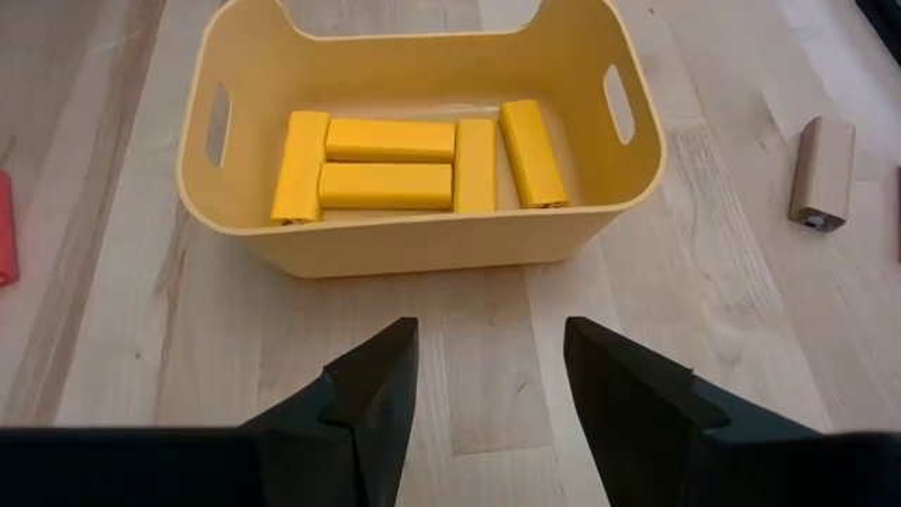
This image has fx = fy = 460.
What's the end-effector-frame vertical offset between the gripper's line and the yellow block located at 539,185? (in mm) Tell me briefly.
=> Target offset 3 millimeters up.
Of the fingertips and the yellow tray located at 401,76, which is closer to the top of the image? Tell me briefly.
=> The yellow tray located at 401,76 is nearer the top of the image than the fingertips.
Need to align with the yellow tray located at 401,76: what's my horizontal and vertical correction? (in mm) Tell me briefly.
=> Approximately 42 millimeters to the left and 60 millimeters up.
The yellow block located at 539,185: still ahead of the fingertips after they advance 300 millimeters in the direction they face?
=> No.
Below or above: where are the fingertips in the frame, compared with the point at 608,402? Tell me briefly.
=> The fingertips appear above the point at 608,402 in the frame.
